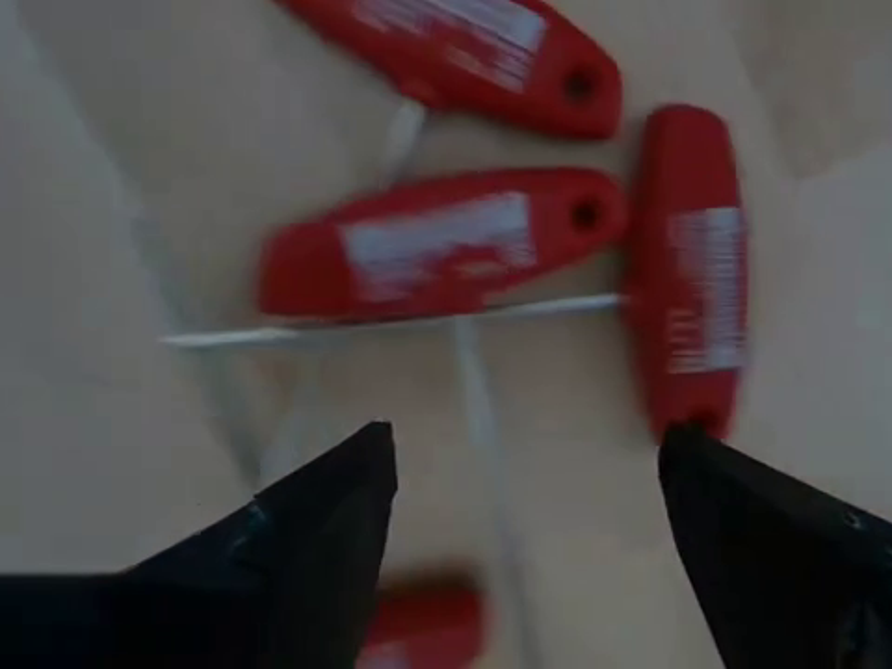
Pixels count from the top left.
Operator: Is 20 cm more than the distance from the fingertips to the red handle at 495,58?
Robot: Yes.
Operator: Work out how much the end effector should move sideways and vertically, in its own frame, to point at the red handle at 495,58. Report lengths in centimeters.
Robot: Left: 0.6 cm, up: 6.5 cm.
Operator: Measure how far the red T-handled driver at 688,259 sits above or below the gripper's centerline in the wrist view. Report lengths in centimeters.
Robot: Up: 2.9 cm.
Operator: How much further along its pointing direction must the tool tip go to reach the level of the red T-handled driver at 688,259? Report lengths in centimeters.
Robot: About 1.8 cm.
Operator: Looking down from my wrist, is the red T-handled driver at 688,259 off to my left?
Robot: No.
